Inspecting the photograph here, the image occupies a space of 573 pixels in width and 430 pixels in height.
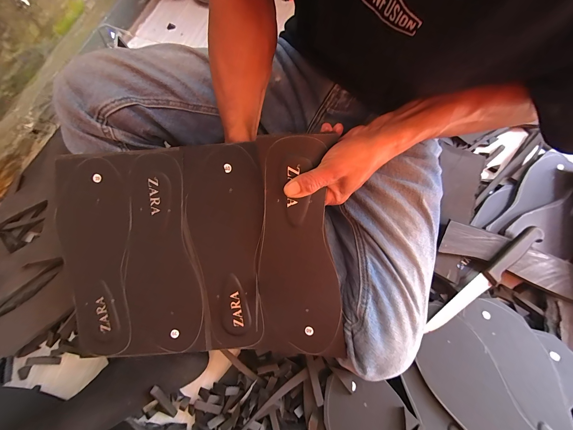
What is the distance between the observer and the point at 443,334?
13.93 inches

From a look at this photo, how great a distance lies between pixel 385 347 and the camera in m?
0.27

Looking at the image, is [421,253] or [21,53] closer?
[421,253]

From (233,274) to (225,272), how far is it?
1.0cm

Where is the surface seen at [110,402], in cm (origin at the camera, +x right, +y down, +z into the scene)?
(-21.8, 23.1, 30.0)

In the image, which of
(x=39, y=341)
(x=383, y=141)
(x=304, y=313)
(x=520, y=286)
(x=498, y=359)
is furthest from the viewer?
(x=520, y=286)

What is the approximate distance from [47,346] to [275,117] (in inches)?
19.53

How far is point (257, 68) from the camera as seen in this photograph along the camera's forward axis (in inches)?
11.23

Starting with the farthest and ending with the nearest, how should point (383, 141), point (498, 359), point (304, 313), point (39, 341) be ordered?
point (39, 341), point (498, 359), point (304, 313), point (383, 141)

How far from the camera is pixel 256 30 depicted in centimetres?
27.1

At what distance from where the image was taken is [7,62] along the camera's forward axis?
441 mm

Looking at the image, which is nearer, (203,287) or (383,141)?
(383,141)

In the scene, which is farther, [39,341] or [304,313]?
[39,341]

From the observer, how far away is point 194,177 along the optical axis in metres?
0.30

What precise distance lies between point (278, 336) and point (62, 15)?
29.15 inches

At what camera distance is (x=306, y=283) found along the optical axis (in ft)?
0.96

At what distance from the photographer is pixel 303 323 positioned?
0.971ft

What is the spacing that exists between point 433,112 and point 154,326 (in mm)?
416

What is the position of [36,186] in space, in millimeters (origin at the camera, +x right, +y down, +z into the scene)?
(-439, -50, 426)

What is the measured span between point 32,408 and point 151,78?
0.47 m

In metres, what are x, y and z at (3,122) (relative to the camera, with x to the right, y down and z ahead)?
(-0.526, -0.171, 0.451)

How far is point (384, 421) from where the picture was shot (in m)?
0.30

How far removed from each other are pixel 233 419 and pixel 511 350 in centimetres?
40.2
